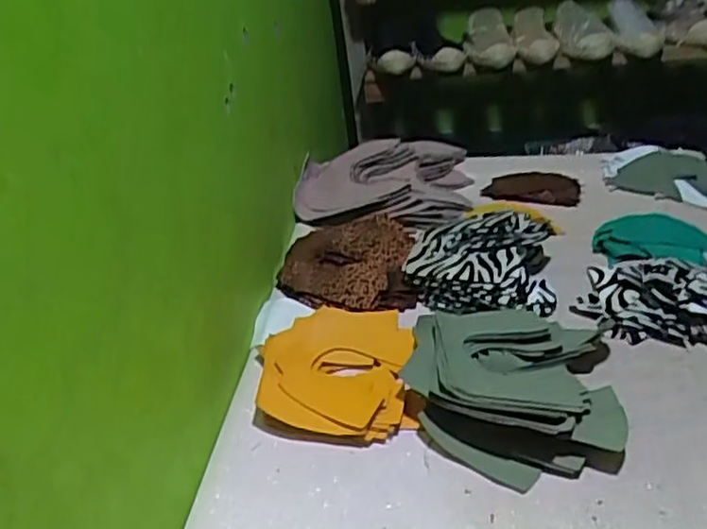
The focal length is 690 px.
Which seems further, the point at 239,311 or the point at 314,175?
the point at 314,175

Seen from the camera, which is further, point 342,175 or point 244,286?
point 342,175

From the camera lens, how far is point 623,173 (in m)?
1.007

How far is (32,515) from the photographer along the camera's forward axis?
1.333 ft

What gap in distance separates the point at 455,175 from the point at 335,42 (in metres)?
0.340

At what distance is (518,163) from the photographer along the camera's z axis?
1052mm

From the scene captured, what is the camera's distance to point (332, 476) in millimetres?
635

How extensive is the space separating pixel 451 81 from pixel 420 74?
6.6cm

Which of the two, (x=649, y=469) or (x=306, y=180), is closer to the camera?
(x=649, y=469)

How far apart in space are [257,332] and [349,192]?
0.272 metres

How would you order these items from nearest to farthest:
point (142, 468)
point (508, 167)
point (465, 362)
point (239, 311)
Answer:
1. point (142, 468)
2. point (465, 362)
3. point (239, 311)
4. point (508, 167)

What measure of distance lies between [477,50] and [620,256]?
0.406m

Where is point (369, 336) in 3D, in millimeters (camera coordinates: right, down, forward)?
(17, 79, 751)

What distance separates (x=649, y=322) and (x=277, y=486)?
427 mm

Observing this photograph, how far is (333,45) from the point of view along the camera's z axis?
120.2cm

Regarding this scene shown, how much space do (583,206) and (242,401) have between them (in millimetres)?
559

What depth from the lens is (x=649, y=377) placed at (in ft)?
2.297

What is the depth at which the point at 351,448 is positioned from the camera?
2.164 feet

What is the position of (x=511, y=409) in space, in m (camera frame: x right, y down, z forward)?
(0.142, 0.130, 0.619)

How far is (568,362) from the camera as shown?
700 millimetres

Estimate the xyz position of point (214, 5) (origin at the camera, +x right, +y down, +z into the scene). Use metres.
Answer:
(-0.128, -0.238, 0.632)

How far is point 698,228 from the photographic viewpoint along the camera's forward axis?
2.993 ft

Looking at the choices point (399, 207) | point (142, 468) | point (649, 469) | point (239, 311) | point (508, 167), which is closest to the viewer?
point (142, 468)
